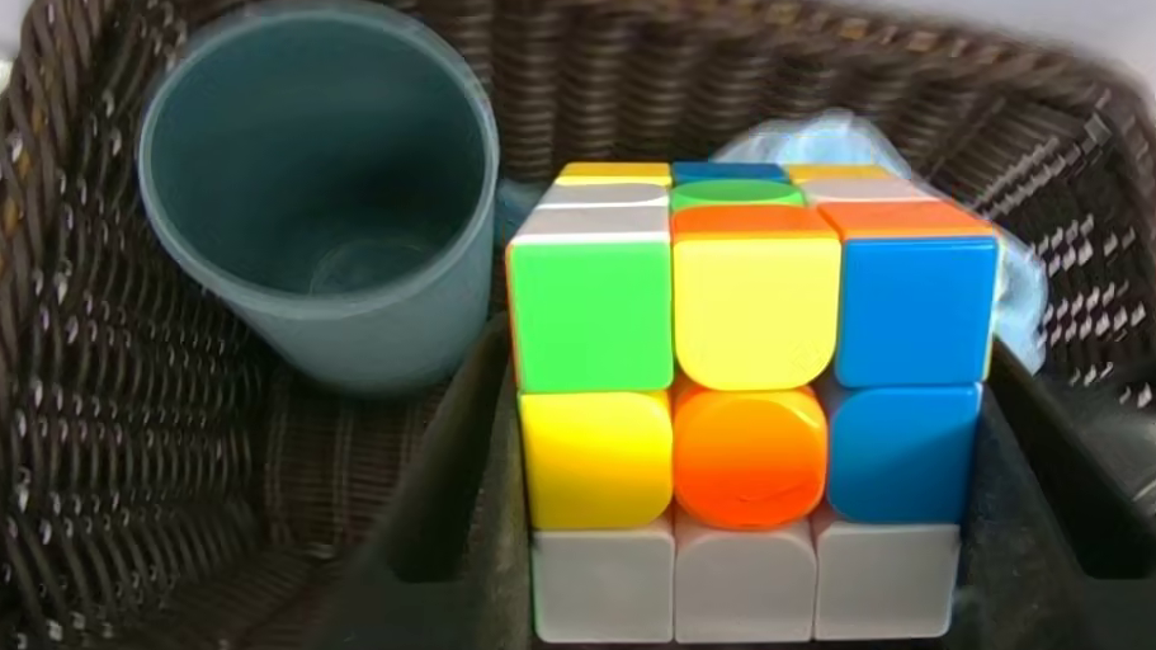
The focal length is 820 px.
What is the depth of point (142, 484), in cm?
21.4
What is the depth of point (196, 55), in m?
0.180
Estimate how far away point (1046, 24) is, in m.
0.231
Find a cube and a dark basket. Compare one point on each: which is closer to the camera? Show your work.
Cube: at (744, 401), depth ≈ 9.3 cm
Dark basket: at (47, 401), depth ≈ 18.6 cm
Depths: 9.3 < 18.6
Answer: cube
